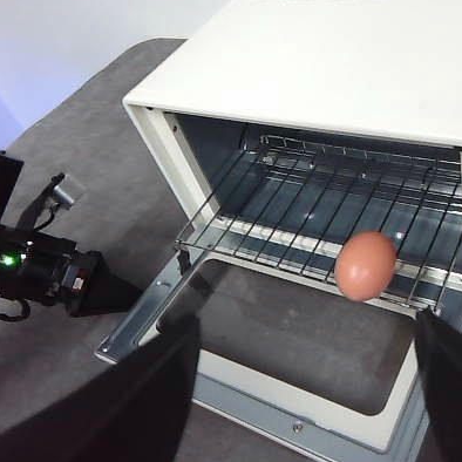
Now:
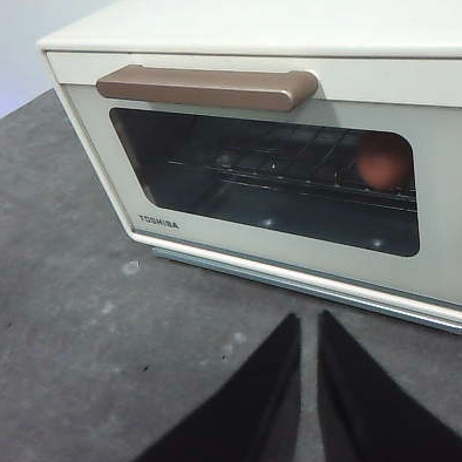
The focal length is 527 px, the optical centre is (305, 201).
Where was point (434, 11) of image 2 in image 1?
[438, 93]
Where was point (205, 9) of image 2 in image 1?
[256, 69]
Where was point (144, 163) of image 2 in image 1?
[209, 180]
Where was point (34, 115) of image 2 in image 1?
[87, 102]
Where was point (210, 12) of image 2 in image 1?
[261, 73]
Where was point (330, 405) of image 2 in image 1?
on the gripper
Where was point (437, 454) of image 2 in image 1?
on the gripper
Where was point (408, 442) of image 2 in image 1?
on the gripper
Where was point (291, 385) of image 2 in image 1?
on the gripper
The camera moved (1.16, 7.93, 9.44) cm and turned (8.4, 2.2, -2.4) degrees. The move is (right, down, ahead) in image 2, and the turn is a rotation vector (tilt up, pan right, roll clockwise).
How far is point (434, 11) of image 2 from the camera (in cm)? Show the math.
Same point in image 1: (438, 93)
Lens distortion: small
With the camera's turn undone = (438, 93) rotated by (-8.4, -2.2, 2.4) degrees = (417, 177)
Disparity in y = 177 − 11 = 166 px
Pixels from centre = 177 − 201 = -24 px
Depth = (focal length × move down − pixels from centre × move ahead) / disparity = (527 × 7.93 − (-24) × 9.44) / 166 = (4179.11 − (-226.56)) / 166 = 4405.67 / 166 = 26.5 cm
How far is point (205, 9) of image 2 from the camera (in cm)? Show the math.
Same point in image 1: (256, 69)
Lens distortion: small
With the camera's turn undone = (256, 69) rotated by (-8.4, -2.2, 2.4) degrees = (241, 146)
Disparity in y = 146 − 9 = 137 px
Pixels from centre = 146 − 201 = -55 px
Depth = (focal length × move down − pixels from centre × move ahead) / disparity = (527 × 7.93 − (-55) × 9.44) / 137 = (4179.11 − (-519.2)) / 137 = 4698.31 / 137 = 34.3 cm
